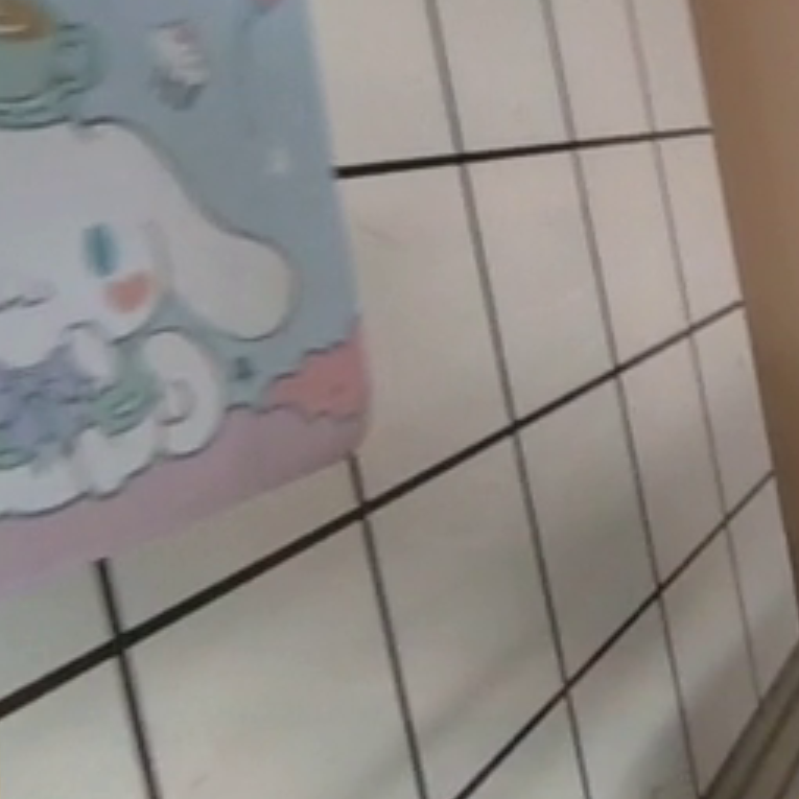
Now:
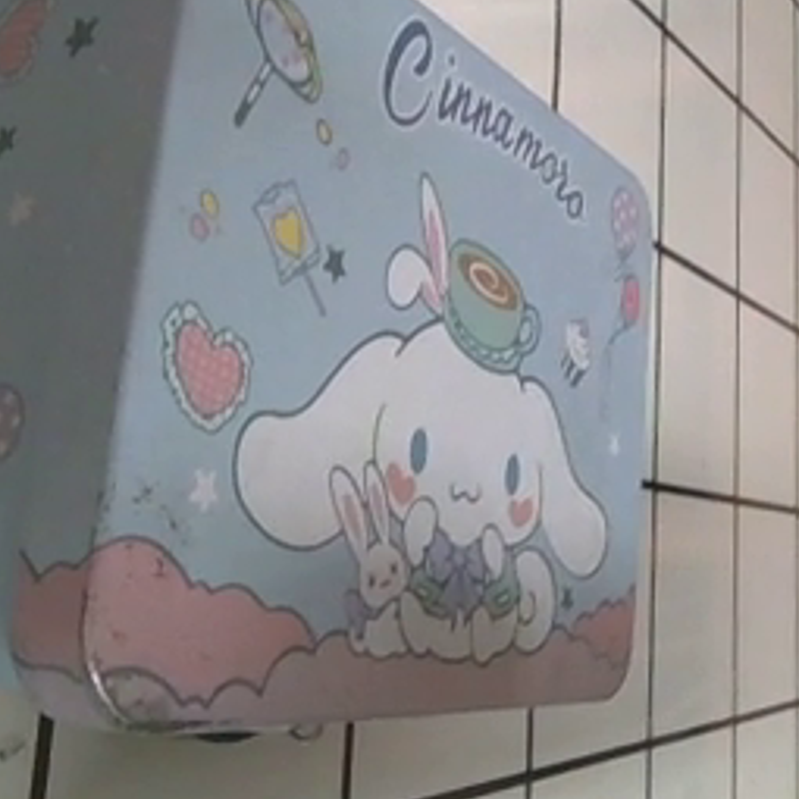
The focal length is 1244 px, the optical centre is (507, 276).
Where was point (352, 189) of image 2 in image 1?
out of view
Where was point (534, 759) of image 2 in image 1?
[367, 492]
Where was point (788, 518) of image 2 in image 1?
[645, 147]
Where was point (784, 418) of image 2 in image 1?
[620, 40]
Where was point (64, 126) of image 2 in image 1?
out of view
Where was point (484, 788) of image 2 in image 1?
[306, 542]
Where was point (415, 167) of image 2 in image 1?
out of view
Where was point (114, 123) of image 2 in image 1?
out of view
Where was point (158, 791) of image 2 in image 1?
out of view
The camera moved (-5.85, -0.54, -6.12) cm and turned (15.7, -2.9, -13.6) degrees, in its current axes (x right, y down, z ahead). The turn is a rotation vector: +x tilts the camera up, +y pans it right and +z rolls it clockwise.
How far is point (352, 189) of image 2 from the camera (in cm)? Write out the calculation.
In image 1: out of view, so can't triangulate
Estimated depth ≈ 21.1 cm
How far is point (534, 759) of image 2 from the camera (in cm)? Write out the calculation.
In image 1: (367, 492)
Lens distortion: small
Without the rotation = (367, 492) rotated by (-15.7, 2.9, 13.6) degrees = (328, 828)
Parallax in x = 328 - 534 = -206 px
Pixels from centre = 328 - 507 = -179 px
Depth = (focal length · move right - pixels from centre · move ahead) / parallax = (1244 · (-5.85) - (-179) · (-6.12)) / (-206) = (-7277.4 - 1095.48) / (-206) = -8372.88 / (-206) = 40.6 cm
